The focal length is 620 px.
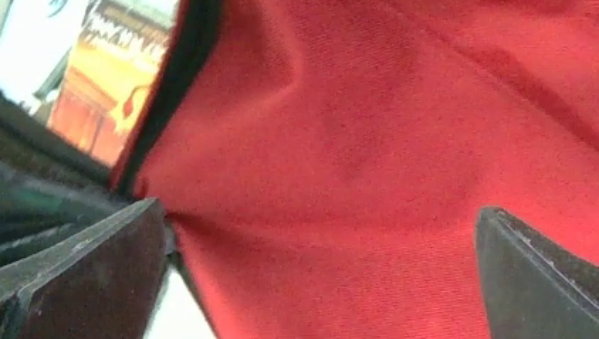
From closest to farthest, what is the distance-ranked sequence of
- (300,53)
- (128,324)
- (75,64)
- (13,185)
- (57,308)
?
(57,308)
(128,324)
(13,185)
(300,53)
(75,64)

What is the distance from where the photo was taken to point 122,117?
414 millimetres

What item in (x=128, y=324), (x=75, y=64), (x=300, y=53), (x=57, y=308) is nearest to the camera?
(x=57, y=308)

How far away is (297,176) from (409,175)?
0.044 meters

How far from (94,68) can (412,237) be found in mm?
275

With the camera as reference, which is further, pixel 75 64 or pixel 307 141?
pixel 75 64

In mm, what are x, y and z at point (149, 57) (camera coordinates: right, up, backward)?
(-96, 73, -401)

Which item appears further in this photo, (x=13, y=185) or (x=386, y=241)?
(x=386, y=241)

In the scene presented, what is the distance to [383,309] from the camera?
24.3 centimetres

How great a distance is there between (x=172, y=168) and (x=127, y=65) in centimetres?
19.3

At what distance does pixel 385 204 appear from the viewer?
0.246 meters

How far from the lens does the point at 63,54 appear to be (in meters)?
0.459

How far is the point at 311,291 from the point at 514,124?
0.340ft

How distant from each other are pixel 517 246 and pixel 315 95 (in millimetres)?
140

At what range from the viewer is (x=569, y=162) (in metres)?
0.225

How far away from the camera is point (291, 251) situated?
252mm

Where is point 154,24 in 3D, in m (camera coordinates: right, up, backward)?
(-0.093, 0.093, -0.399)

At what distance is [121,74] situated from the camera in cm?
41.3

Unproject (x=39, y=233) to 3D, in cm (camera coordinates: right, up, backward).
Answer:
(-9.1, -2.2, -22.4)

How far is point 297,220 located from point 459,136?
0.238 ft

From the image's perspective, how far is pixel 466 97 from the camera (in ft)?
0.776

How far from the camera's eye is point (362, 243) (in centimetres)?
24.9

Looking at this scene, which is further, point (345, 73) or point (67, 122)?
point (67, 122)
